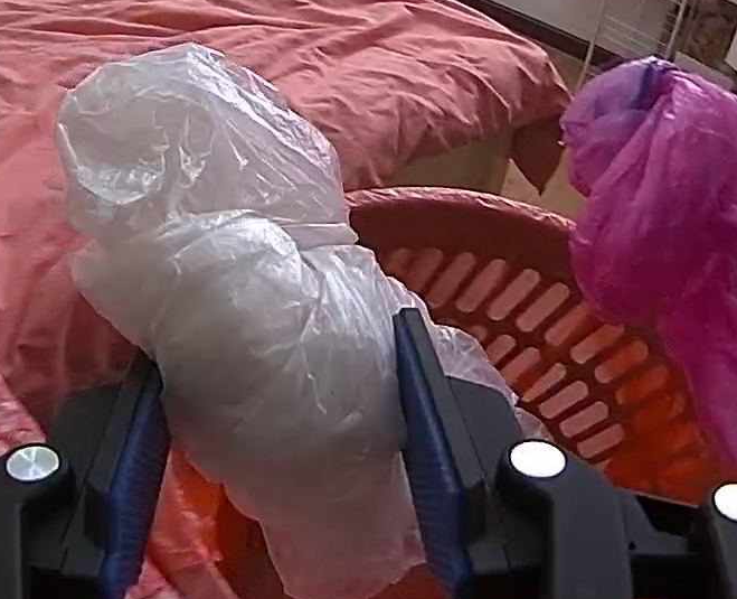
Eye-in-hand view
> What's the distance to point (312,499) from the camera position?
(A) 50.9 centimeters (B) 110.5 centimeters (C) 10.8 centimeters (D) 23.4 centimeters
C
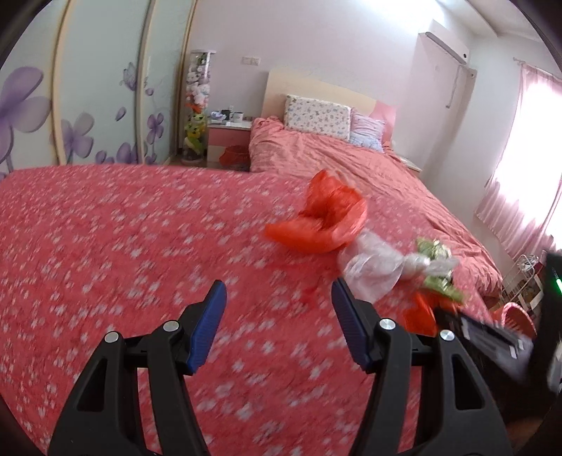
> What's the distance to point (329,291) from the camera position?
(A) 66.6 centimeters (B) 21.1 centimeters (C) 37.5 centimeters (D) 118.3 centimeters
B
